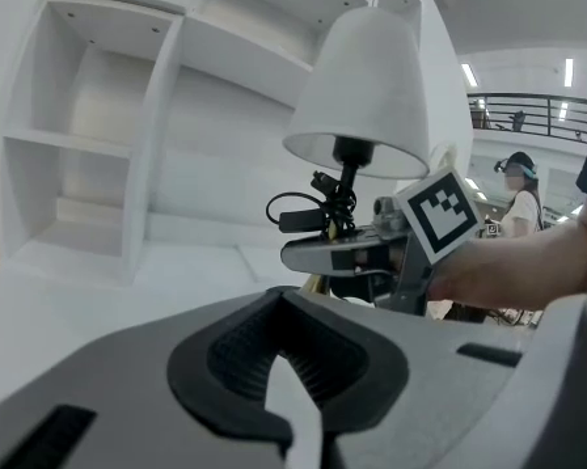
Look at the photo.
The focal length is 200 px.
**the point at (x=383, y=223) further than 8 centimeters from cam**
yes

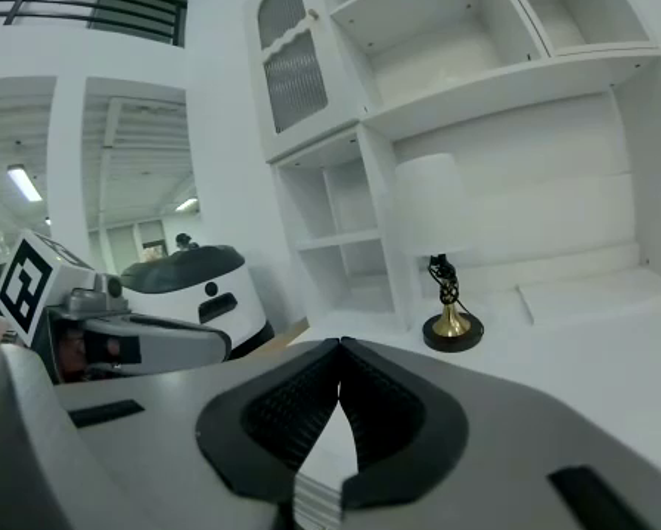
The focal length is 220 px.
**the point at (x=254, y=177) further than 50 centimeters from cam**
yes

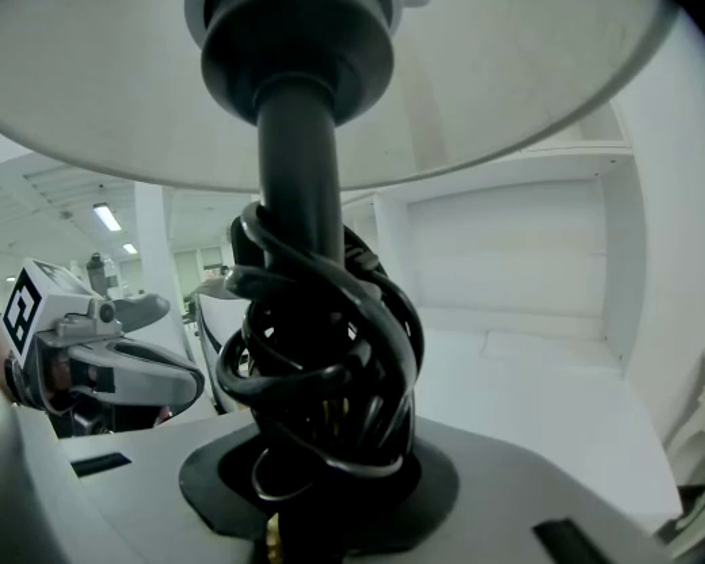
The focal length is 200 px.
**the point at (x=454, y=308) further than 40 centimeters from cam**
yes

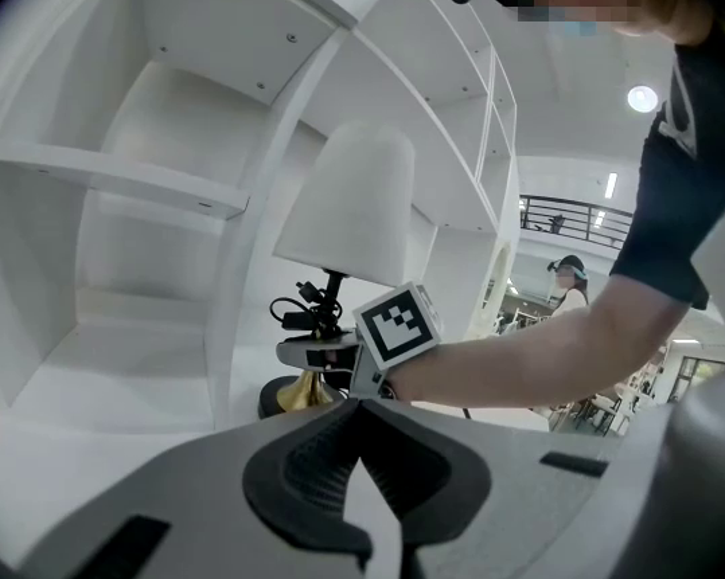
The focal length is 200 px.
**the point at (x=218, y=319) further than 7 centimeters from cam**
yes

